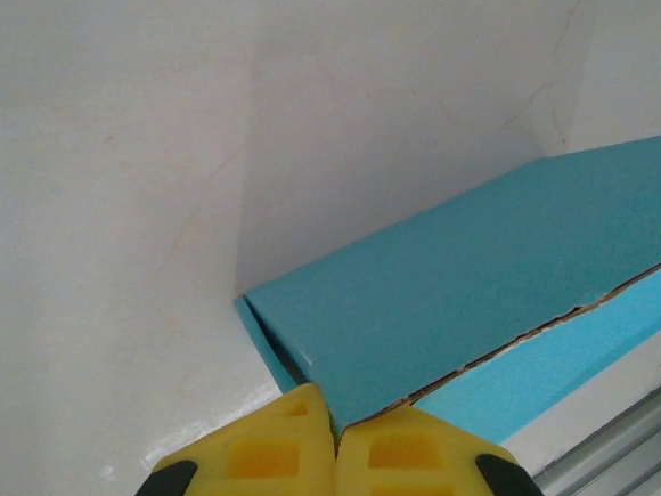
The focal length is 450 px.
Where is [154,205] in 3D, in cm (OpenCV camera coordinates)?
(-7.8, -1.9, 19.9)

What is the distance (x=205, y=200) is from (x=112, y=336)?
74mm

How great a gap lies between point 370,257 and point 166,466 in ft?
0.44

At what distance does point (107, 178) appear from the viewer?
0.628ft

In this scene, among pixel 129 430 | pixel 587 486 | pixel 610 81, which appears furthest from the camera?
pixel 587 486

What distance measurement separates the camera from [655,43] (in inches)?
11.33

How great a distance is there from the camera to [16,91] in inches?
6.99

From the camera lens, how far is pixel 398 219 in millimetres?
239

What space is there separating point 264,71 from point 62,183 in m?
0.10

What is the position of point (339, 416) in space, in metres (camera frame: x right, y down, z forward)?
(0.001, 0.029, 0.076)

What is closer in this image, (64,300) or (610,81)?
(64,300)

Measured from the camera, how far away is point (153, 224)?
0.654ft

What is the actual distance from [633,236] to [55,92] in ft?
0.70

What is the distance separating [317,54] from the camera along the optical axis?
21.6 cm

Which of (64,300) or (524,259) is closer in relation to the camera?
(524,259)

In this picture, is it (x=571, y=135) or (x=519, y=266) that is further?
(x=571, y=135)

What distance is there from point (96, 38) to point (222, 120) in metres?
0.06

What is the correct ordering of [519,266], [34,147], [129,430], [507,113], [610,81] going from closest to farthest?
[519,266] → [34,147] → [129,430] → [507,113] → [610,81]

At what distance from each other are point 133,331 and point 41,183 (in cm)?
7.4

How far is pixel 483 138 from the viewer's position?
0.825 feet

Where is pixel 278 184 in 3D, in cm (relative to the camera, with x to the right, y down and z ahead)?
(-2.5, -3.1, 21.6)

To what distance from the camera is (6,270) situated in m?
0.18

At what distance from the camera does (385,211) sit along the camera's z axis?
235mm
